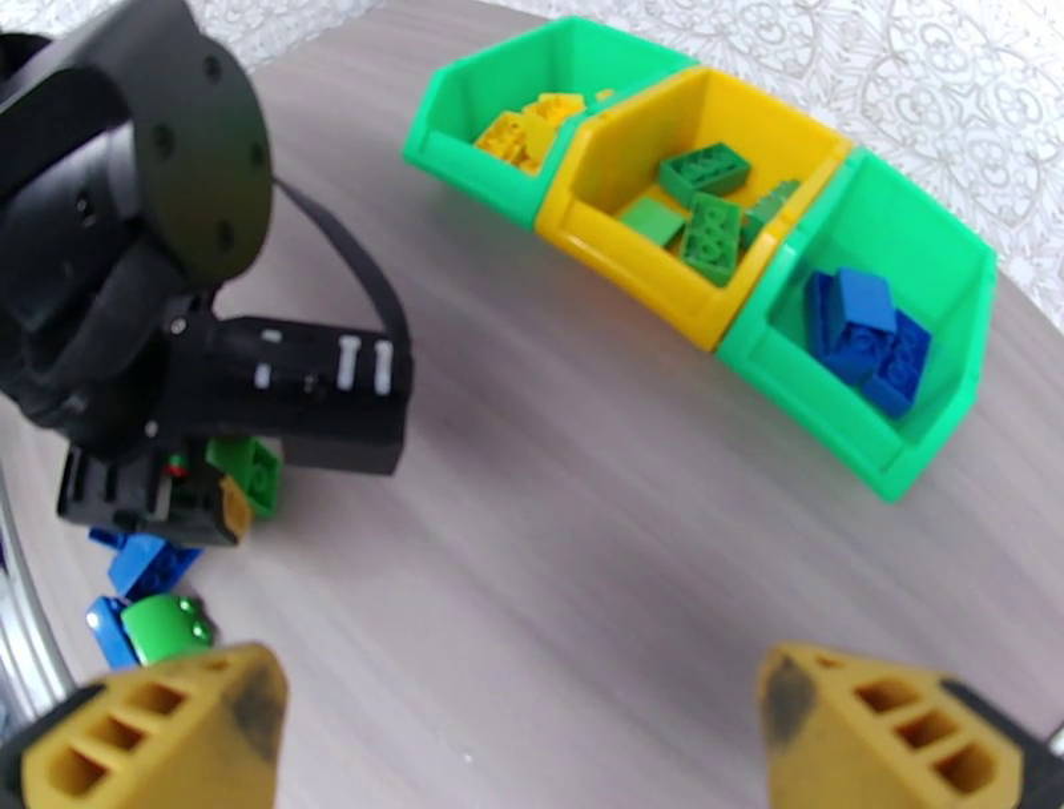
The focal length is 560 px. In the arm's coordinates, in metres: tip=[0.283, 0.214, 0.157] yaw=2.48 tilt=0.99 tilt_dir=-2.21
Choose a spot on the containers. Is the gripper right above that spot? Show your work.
Containers: pixel (665, 305)
Spot straight below the gripper: (548, 690)
Error right in the picture: about 0.063 m
Error up in the picture: about 0.175 m
Picture right, in the arm's axes = (cos(yaw), sin(yaw)) = (cos(2.48), sin(2.48)) = (-0.789, 0.614)
Picture up, in the arm's axes = (-sin(yaw), cos(yaw)) = (-0.614, -0.789)
Move = error right * picture right + error up * picture up = 0.063 * (-0.789, 0.614) + 0.175 * (-0.614, -0.789) = (-0.157, -0.099) m
Target = tip + move = (0.283, 0.214) + (-0.157, -0.099) = (0.126, 0.115) m
Distance to move = sqrt((-0.157)^2 + (-0.099)^2) = 0.186 m
Lined up (within 0.02 m)? 0.186 >= 0.02, so no
